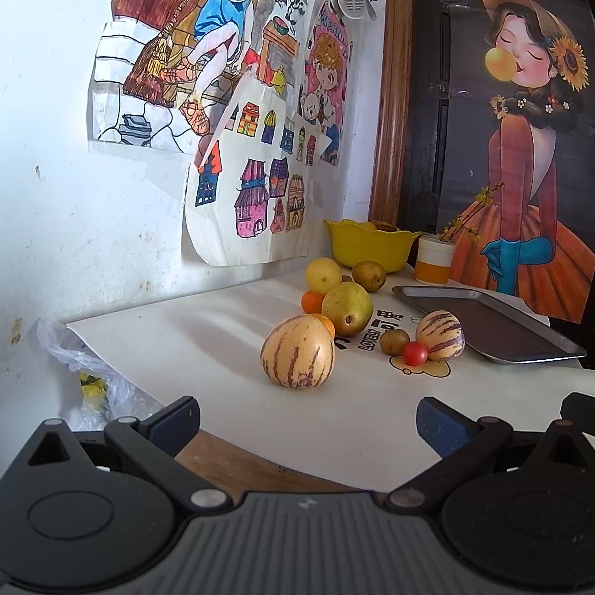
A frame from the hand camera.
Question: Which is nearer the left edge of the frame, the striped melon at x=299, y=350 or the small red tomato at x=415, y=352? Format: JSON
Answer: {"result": "the striped melon"}

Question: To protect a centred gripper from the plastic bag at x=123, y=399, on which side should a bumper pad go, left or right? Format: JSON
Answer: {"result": "left"}

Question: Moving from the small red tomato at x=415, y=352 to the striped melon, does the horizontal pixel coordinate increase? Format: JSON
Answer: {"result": "no"}

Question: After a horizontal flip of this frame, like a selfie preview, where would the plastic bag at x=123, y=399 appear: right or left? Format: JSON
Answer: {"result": "right"}

